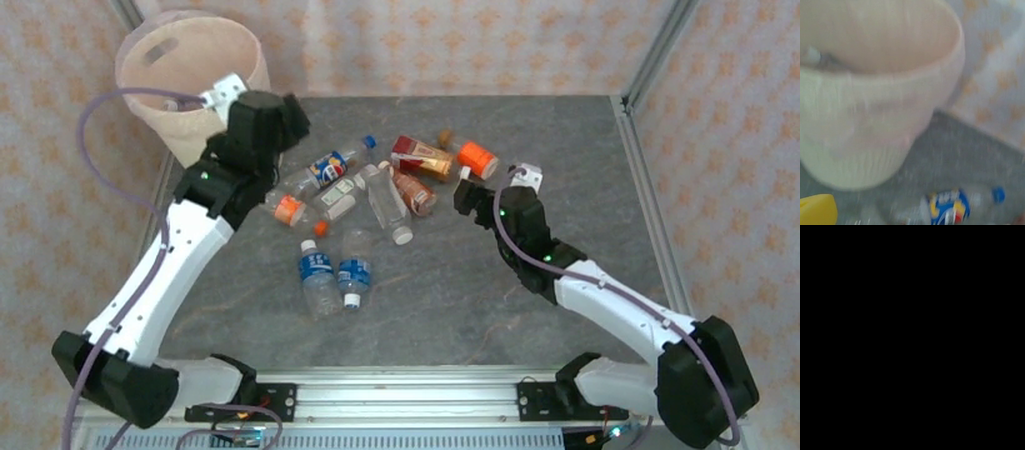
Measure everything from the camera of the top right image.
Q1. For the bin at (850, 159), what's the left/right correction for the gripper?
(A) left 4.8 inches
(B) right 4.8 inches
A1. (A)

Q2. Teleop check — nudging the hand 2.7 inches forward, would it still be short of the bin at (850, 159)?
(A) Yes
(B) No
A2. (A)

